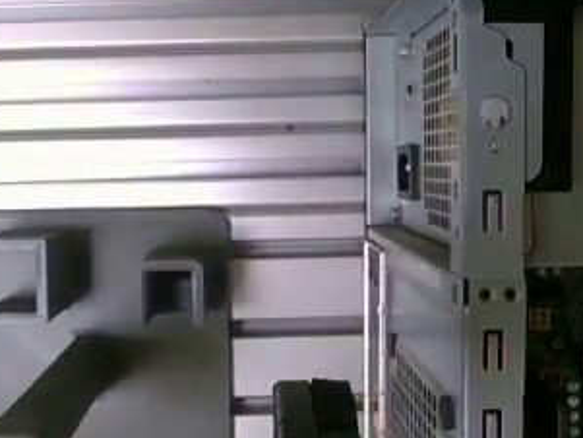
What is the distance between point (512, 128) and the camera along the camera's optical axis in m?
0.21

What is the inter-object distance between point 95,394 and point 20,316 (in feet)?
0.18

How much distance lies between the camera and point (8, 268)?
365 millimetres

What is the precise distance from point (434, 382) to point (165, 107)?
195 mm

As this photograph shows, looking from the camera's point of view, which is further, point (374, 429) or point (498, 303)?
point (374, 429)

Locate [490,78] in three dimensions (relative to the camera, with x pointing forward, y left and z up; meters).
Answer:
(0.208, -0.053, 0.038)

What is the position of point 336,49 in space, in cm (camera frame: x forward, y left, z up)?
(37.1, -2.1, 8.2)

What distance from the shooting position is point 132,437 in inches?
14.80

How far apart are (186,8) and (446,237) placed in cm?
17.5

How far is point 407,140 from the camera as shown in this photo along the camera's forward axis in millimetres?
343

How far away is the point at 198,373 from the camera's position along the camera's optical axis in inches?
14.82

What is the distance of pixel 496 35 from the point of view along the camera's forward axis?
207 millimetres

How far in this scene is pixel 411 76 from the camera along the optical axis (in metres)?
0.33

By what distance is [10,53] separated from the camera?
0.36 metres

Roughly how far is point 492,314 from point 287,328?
0.595 feet

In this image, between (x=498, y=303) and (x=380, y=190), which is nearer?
(x=498, y=303)

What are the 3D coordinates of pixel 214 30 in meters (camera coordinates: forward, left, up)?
(0.367, 0.038, 0.091)

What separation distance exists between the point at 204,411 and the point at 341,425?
0.24 m

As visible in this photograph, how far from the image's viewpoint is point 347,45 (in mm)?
371

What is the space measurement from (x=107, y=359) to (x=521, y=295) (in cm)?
22.7

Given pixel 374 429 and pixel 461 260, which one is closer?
pixel 461 260
